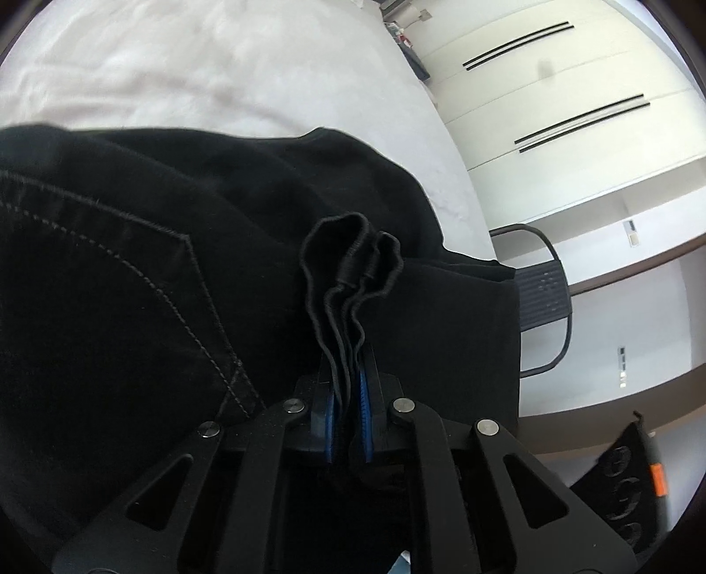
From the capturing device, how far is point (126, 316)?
87 millimetres

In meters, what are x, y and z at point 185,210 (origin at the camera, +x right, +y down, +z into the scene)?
(-0.077, -0.037, 0.111)

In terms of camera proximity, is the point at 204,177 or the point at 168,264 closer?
the point at 168,264

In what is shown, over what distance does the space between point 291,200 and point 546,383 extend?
7.832 feet

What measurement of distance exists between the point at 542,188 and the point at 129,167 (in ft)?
5.59

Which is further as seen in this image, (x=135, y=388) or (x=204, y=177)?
(x=204, y=177)

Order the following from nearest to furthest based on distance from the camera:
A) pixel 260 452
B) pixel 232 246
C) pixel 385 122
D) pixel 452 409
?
pixel 260 452, pixel 232 246, pixel 452 409, pixel 385 122

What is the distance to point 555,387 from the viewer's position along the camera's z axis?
161.5cm

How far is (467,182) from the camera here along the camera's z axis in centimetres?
64.8

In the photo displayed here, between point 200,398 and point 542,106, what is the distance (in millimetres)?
1973

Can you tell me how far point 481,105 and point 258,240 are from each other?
76.23 inches

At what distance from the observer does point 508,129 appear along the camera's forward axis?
49.49 inches

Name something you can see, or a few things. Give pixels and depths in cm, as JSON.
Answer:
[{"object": "black metal-frame chair", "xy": [542, 291], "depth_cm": 119.1}]

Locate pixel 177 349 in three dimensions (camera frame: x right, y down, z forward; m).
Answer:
(-0.074, 0.027, 0.100)

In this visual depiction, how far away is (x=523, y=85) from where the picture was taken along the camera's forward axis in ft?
3.71

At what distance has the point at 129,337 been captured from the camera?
8.6 cm

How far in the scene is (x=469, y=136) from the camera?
1438mm

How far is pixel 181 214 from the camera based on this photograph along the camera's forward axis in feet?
0.36
